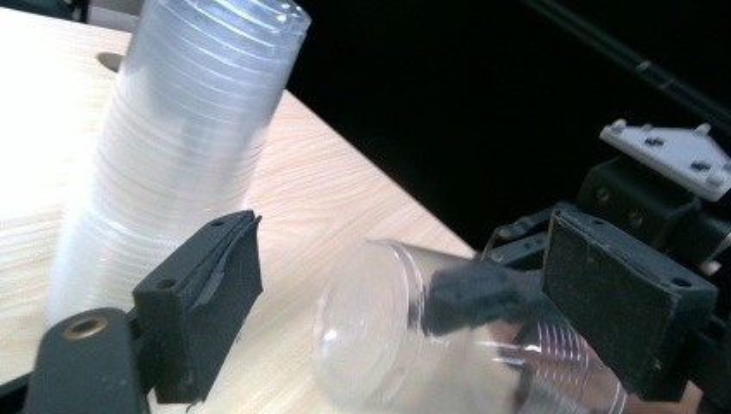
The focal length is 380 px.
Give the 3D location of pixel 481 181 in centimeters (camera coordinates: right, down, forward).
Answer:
(30.4, -6.7, 98.0)

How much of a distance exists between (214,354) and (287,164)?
0.369m

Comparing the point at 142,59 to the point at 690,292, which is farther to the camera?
the point at 142,59

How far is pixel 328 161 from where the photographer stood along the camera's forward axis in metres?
0.498

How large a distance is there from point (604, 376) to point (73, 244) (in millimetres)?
213

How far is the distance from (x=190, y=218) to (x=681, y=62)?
3.228 feet

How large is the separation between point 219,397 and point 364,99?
0.962 metres

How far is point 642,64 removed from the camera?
778mm

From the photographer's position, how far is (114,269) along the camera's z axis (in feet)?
0.493

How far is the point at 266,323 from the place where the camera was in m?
0.255

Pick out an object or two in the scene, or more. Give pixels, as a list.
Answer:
- cup (380,344)

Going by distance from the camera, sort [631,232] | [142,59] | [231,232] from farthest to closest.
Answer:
[631,232] → [142,59] → [231,232]

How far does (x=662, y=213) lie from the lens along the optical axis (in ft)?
0.530

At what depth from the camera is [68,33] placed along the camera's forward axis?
0.390 meters

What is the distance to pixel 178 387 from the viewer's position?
6.8 cm

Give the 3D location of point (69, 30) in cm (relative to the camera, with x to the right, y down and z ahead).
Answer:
(-31.7, -19.0, 39.7)

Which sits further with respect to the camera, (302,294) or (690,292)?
(302,294)

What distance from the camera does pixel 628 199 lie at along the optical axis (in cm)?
17.2
